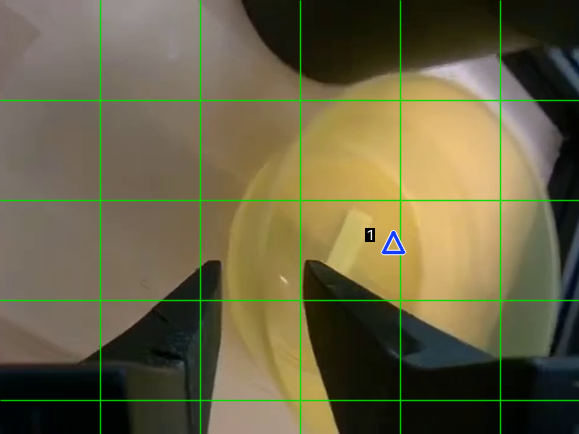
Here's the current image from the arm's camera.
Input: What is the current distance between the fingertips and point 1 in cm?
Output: 9.3cm
